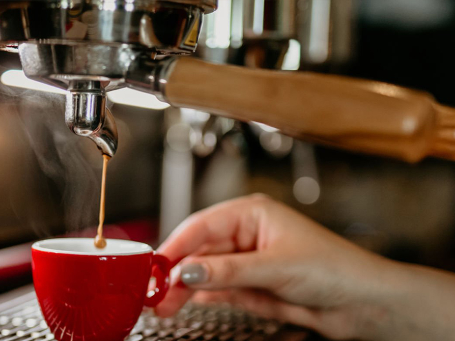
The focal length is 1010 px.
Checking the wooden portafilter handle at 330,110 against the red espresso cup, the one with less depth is the wooden portafilter handle.
